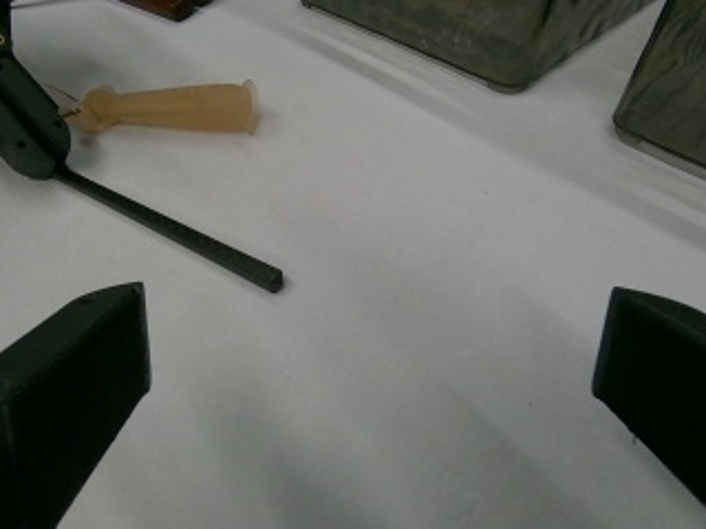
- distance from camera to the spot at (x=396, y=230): 16.5 centimeters.
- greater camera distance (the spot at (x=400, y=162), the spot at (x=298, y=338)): The spot at (x=400, y=162).
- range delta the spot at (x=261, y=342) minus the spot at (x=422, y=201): -3.2 centimeters.
